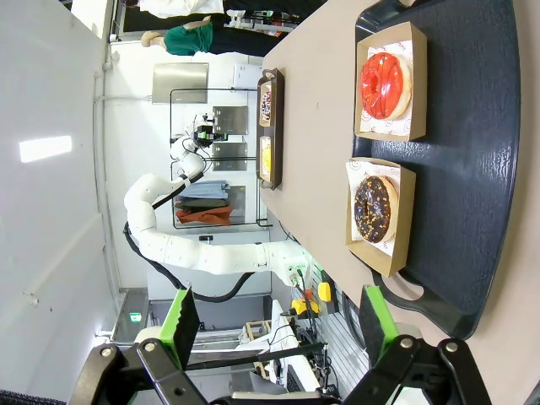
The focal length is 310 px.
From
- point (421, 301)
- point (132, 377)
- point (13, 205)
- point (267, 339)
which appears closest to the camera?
point (132, 377)

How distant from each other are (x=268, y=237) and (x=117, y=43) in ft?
11.987

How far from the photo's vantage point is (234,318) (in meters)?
4.952

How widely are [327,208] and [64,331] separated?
9.756 ft

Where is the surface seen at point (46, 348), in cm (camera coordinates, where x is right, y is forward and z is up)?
(-193.5, 189.7, -118.9)

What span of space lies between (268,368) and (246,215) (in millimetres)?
3211

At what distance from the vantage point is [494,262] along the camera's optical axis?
0.770 ft

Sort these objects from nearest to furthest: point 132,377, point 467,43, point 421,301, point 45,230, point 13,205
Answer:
point 132,377 < point 467,43 < point 421,301 < point 13,205 < point 45,230

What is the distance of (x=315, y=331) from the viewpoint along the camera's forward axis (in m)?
1.056

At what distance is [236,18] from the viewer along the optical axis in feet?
8.954

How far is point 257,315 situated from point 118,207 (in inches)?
113.88

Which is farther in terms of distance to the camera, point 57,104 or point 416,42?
point 57,104

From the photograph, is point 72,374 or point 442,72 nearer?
point 442,72

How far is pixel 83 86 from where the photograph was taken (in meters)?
2.965

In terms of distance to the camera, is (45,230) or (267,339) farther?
(45,230)

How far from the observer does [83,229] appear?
10.315ft

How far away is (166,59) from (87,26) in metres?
1.255

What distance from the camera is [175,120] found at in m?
4.006

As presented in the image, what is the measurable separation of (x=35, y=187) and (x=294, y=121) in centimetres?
242.0

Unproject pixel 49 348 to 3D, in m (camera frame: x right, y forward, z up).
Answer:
(-1.941, 1.939, -1.198)

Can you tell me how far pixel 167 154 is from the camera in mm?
4090

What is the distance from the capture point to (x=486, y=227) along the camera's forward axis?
0.247 m

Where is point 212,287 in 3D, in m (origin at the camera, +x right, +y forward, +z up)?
(-1.006, 4.805, -1.268)
